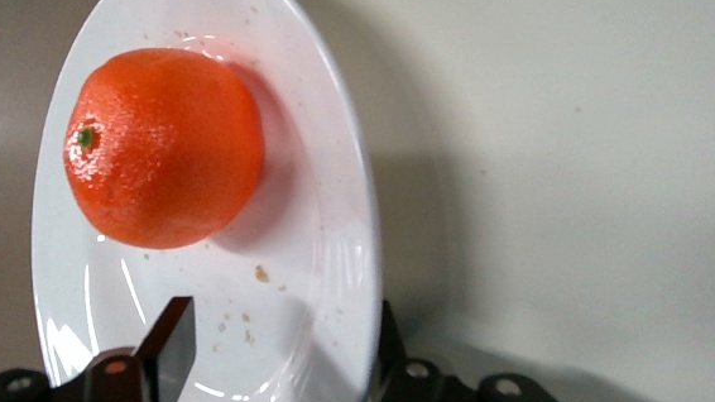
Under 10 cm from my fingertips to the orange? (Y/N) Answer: Y.
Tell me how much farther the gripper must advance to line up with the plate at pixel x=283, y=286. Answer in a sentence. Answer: That'd be 2.1 cm.
